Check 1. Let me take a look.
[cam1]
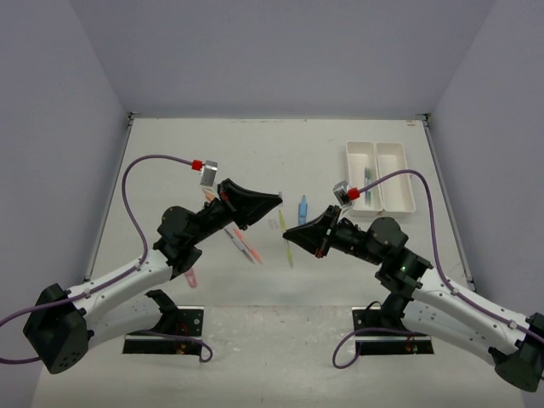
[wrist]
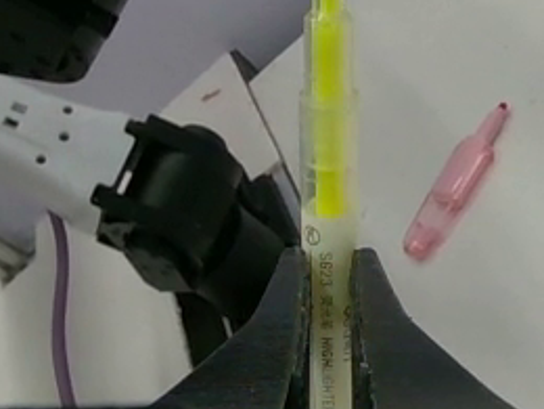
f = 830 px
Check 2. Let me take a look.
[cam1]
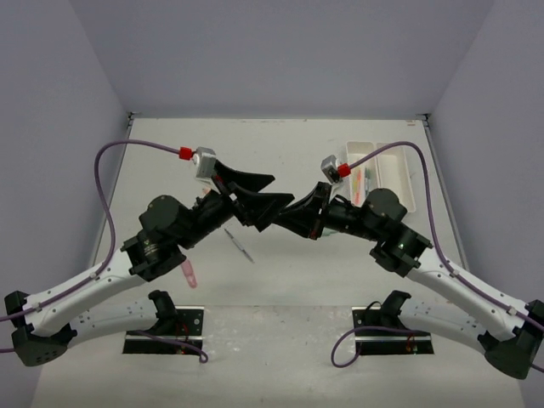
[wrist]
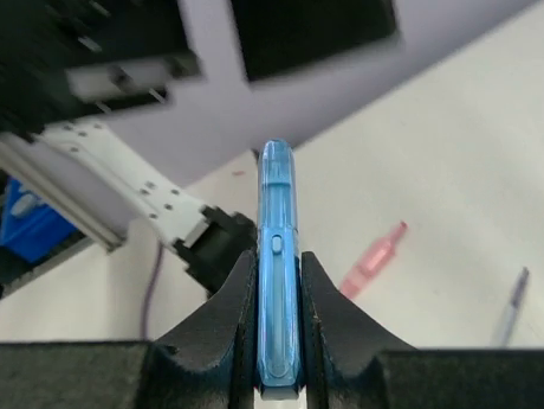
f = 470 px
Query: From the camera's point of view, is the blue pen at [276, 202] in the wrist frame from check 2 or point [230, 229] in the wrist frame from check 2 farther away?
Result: Point [230, 229] in the wrist frame from check 2
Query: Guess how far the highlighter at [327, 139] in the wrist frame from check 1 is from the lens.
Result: 12.9 centimetres
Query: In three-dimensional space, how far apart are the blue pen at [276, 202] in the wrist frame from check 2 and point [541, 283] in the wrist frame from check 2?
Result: 39.5 centimetres
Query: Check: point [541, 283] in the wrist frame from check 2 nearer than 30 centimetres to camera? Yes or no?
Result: No
